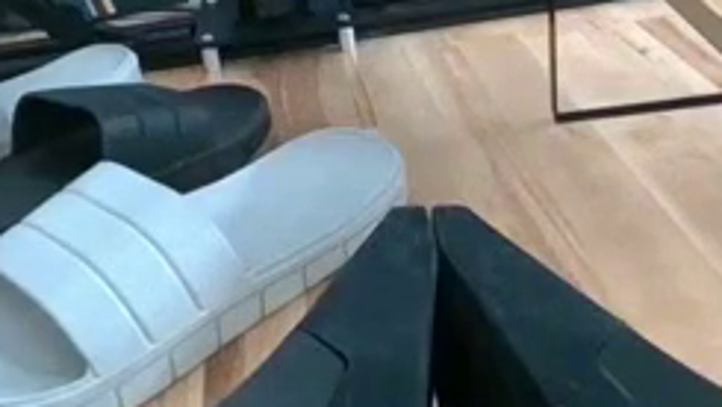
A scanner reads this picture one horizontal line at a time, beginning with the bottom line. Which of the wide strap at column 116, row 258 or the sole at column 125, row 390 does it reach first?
the sole
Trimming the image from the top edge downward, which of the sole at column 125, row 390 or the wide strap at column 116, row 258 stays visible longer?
the sole
